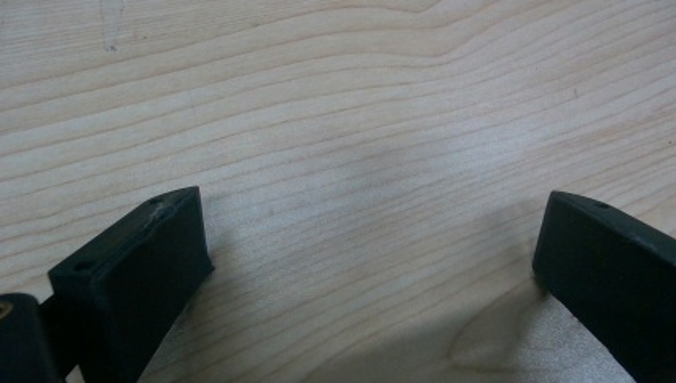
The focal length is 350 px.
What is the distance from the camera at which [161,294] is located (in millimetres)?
70

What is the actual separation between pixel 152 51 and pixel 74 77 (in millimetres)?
29

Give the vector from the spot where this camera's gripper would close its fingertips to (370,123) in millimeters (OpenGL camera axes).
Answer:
(1, 30, -4)

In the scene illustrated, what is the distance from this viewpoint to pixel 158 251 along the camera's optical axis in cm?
6.9

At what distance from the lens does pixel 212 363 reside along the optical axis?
0.087m

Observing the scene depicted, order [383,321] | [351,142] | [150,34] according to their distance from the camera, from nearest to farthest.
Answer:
1. [383,321]
2. [351,142]
3. [150,34]

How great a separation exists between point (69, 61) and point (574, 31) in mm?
196

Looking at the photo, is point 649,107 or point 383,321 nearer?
point 383,321

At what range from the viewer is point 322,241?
0.100m

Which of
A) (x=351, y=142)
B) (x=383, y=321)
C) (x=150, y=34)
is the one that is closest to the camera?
(x=383, y=321)

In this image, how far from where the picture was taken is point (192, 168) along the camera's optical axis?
0.110 metres

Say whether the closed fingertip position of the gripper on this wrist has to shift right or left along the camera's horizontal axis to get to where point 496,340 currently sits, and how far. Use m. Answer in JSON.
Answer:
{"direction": "right", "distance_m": 0.031}

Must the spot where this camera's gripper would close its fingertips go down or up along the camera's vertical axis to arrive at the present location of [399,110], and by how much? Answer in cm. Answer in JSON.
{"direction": "up", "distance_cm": 3.5}

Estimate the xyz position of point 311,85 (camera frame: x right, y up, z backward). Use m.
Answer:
(-0.010, 0.038, -0.124)

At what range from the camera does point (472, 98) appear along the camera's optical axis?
0.122 meters

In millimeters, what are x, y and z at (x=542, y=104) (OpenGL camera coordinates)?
(72, 31, -120)

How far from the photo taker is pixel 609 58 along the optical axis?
13.0 centimetres

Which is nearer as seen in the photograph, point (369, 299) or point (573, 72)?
point (369, 299)

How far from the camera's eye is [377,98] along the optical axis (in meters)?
0.122

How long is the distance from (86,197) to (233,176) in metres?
0.045

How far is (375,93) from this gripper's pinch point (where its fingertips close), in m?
0.043

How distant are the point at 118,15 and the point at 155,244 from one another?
12.2cm

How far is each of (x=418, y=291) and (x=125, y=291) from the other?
6.9 cm

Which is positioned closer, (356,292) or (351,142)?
(356,292)

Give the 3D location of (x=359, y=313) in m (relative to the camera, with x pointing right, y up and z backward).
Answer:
(0.006, -0.032, -0.092)

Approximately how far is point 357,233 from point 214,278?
4.2 cm

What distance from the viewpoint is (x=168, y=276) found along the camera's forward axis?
0.072 metres
